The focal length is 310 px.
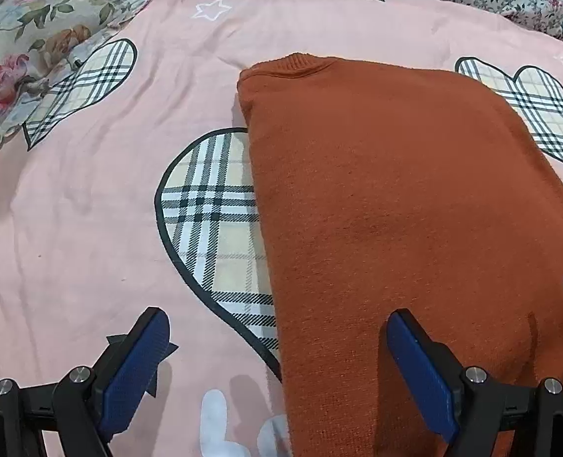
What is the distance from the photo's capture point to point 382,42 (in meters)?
0.36

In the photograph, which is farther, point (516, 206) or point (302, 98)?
point (302, 98)

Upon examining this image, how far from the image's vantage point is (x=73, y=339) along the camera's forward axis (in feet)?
0.57

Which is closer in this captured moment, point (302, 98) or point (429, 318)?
point (429, 318)

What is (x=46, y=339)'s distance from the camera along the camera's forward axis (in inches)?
6.74

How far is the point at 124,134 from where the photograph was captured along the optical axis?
28.7cm

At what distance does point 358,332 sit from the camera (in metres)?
0.14

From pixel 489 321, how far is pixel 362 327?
7.6cm

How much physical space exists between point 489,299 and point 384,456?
10.2 cm

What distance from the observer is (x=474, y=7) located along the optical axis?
38.7 cm

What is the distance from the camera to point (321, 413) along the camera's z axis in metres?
0.12

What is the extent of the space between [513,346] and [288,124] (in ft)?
0.72

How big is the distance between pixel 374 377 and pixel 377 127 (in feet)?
0.56

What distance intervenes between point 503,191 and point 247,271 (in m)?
0.19

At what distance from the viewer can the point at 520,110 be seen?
0.976 ft

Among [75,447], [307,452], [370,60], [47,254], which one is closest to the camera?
[75,447]

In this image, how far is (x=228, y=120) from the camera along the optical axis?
0.29 metres

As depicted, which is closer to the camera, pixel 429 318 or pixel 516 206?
pixel 429 318

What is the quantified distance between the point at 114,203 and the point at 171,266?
0.301 ft

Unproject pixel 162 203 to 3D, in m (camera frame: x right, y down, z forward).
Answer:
(-0.098, -0.021, 0.238)

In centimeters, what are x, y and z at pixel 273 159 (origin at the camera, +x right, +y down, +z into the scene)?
(-0.6, -4.9, 21.2)

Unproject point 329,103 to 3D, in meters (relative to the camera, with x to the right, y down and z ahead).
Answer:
(0.039, -0.103, 0.234)

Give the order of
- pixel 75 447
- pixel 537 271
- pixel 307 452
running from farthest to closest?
1. pixel 537 271
2. pixel 307 452
3. pixel 75 447
